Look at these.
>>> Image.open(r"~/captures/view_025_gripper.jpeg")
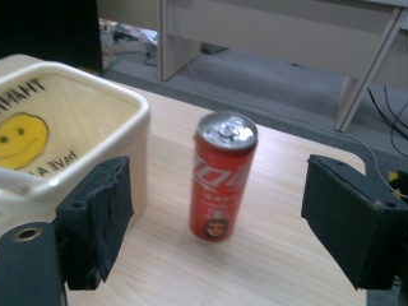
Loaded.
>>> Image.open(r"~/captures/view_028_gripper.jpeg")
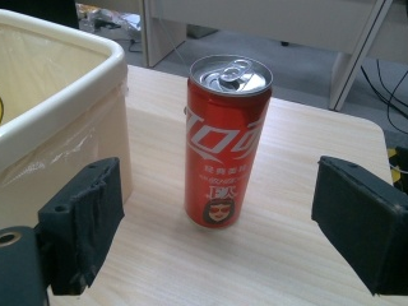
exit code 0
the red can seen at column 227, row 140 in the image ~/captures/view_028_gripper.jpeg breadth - 5.1 cm
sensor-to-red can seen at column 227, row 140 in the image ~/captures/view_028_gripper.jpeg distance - 18.4 cm
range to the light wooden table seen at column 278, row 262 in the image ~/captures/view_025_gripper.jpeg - 31.2 cm
